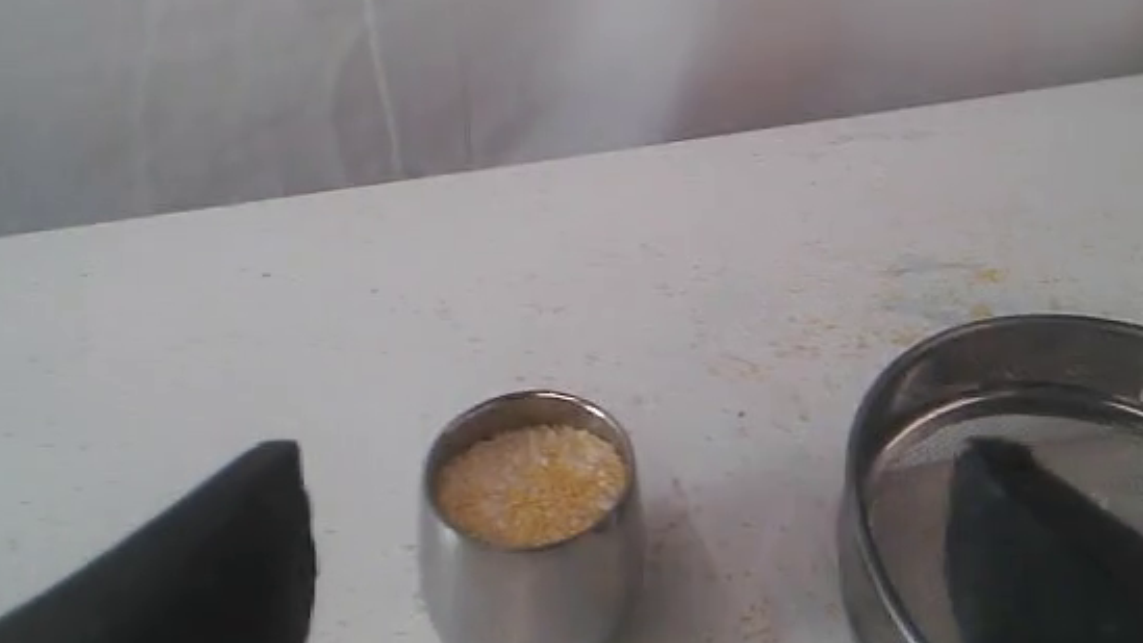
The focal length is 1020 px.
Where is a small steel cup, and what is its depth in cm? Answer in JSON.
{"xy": [529, 616], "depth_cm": 30.7}
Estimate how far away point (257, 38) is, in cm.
62.2
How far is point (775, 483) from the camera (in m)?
0.415
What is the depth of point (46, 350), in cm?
48.5
